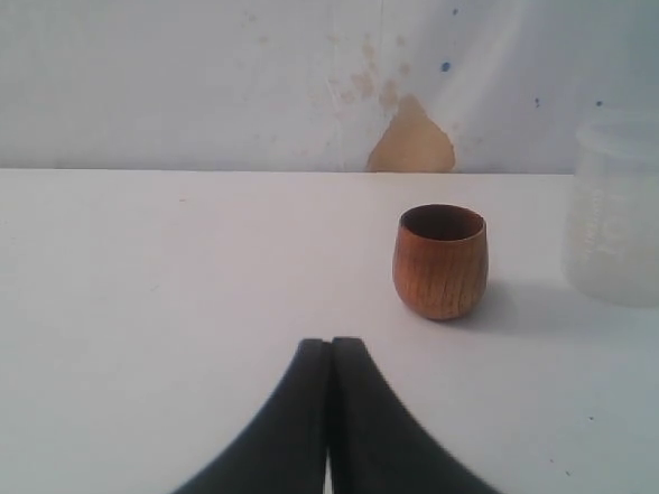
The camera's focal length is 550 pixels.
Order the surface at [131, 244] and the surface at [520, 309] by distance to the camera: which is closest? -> The surface at [520, 309]
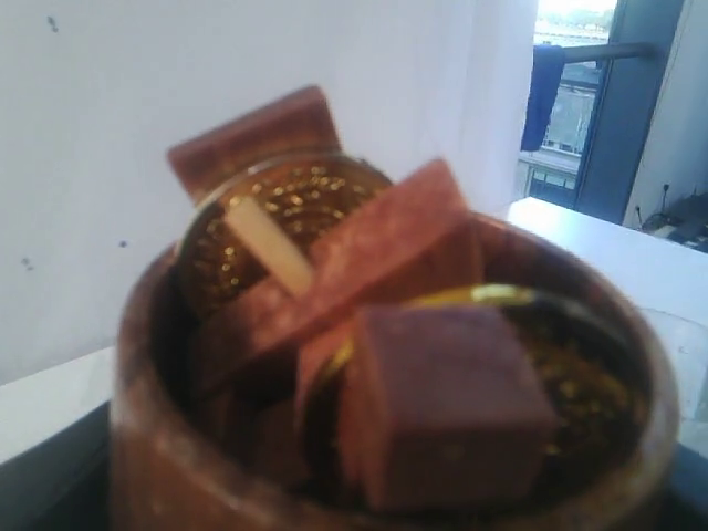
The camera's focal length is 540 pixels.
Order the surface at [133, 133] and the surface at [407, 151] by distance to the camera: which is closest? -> The surface at [133, 133]
